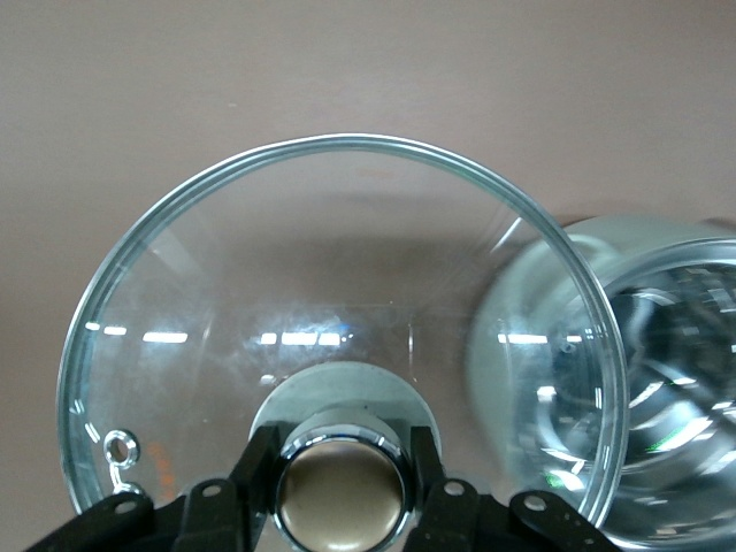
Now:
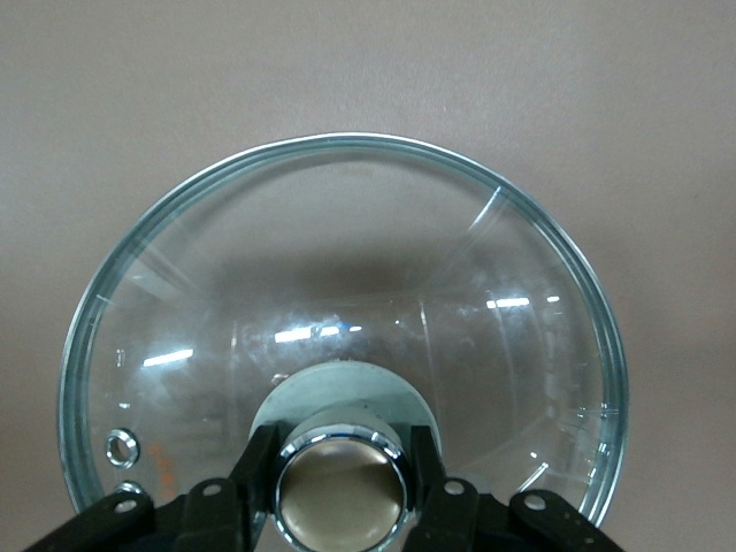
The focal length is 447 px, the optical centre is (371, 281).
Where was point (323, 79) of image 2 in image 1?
[123, 150]
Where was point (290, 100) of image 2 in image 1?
[104, 158]
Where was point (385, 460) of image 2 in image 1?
moved
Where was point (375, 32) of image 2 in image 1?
[153, 131]
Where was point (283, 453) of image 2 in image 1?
moved
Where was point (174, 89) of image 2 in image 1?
[40, 139]
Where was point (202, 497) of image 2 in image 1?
on the gripper
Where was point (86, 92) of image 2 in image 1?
out of view
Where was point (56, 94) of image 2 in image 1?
out of view
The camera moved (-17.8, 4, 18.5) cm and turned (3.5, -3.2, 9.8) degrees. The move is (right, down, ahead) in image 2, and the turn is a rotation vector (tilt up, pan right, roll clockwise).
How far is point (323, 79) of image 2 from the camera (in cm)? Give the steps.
Match in image 1: (123, 150)
Lens distortion: small
Corrected for the turn = (123, 150) rotated by (-3.5, 3.2, -9.8) degrees = (142, 222)
Parallax in x = 142 - 323 = -181 px
Pixels from centre = 142 - 371 = -229 px
Depth = (focal length · move right - pixels from centre · move ahead) / parallax = (447 · (-17.8) - (-229) · 18.5) / (-181) = (-7956.6 - (-4236.5)) / (-181) = -3720.1 / (-181) = 20.6 cm
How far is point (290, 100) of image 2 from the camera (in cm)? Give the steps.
Match in image 1: (104, 158)
Lens distortion: small
Corrected for the turn = (104, 158) rotated by (-3.5, 3.2, -9.8) degrees = (126, 233)
Parallax in x = 126 - 290 = -164 px
Pixels from centre = 126 - 371 = -245 px
Depth = (focal length · move right - pixels from centre · move ahead) / parallax = (447 · (-17.8) - (-245) · 18.5) / (-164) = (-7956.6 - (-4532.5)) / (-164) = -3424.1 / (-164) = 20.9 cm
